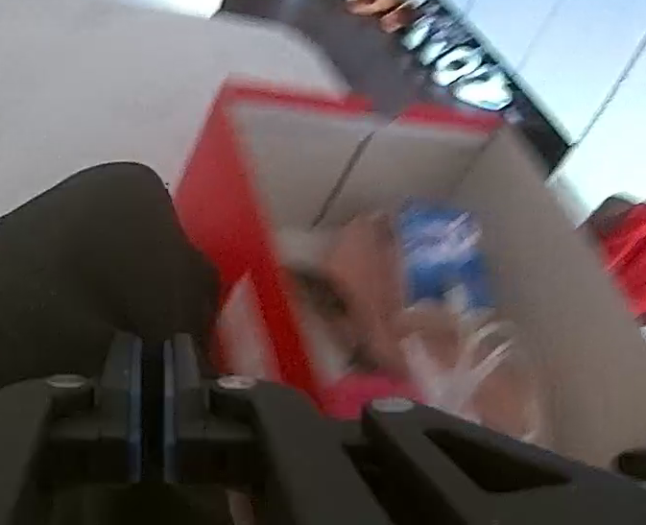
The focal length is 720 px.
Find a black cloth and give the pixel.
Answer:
[92, 268]

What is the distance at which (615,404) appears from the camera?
15.20 inches

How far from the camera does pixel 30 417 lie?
8.6 centimetres

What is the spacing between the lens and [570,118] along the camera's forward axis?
2.097 meters

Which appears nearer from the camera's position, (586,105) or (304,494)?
(304,494)

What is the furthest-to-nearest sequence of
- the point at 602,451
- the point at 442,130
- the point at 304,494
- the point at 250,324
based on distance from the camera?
the point at 442,130
the point at 602,451
the point at 250,324
the point at 304,494

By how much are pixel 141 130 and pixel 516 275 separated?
27.1 cm

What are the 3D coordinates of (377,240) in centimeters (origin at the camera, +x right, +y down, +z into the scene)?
(3.4, -1.3, 44.2)

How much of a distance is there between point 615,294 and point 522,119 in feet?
6.920

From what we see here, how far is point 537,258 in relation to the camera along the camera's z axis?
0.444 m

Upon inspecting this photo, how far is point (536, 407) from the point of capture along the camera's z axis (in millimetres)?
399

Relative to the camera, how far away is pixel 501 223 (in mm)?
469

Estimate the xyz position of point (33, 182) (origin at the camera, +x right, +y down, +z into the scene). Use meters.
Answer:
(-0.172, -0.046, 0.400)

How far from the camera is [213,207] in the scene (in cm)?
35.8

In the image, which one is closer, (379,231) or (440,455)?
(440,455)

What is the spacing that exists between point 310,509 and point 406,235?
35.5 centimetres

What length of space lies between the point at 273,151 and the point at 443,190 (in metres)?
0.146

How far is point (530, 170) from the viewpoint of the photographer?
450 mm
